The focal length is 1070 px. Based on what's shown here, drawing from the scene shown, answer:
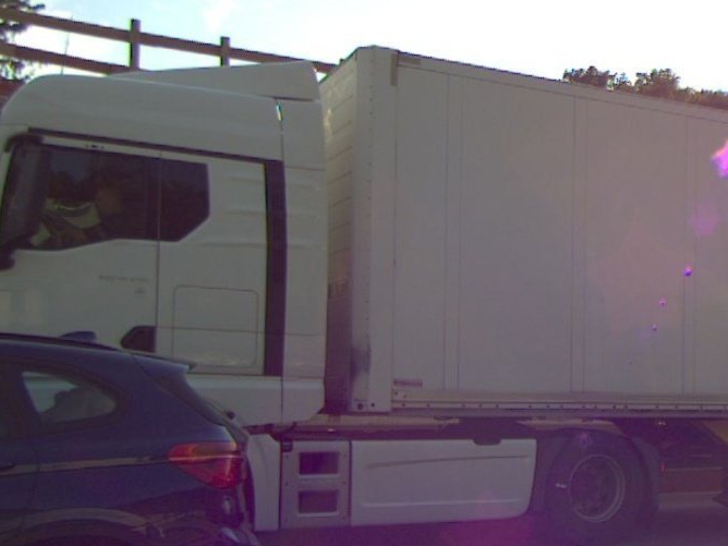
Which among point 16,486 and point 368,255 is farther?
point 368,255

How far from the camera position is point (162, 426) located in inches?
203

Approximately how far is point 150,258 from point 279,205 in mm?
1023

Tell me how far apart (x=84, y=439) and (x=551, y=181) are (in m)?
5.40

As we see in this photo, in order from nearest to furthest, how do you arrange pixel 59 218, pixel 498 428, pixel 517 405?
pixel 59 218 → pixel 517 405 → pixel 498 428

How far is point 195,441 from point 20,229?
3.46m

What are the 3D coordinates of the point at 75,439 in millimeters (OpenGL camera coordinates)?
(-1219, -712, -5048)

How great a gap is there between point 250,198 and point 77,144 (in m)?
1.21

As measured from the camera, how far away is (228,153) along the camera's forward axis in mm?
8666

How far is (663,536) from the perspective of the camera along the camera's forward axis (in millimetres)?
9334

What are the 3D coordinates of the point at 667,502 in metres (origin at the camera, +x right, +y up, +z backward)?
(3.45, -2.52, -11.84)

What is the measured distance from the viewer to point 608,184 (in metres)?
9.60

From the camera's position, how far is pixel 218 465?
204 inches

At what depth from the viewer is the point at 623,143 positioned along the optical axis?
9.65m

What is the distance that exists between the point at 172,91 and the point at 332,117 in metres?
1.40

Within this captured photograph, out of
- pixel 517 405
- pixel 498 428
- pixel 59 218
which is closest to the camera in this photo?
pixel 59 218

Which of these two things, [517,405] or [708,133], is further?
[708,133]

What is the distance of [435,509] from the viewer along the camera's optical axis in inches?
348

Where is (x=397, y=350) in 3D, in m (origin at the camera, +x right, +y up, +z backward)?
(0.28, -0.60, -8.85)

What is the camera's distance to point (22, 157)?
26.4 feet

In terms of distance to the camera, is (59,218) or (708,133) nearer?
(59,218)

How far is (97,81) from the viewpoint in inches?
336

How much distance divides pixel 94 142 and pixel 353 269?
2027mm
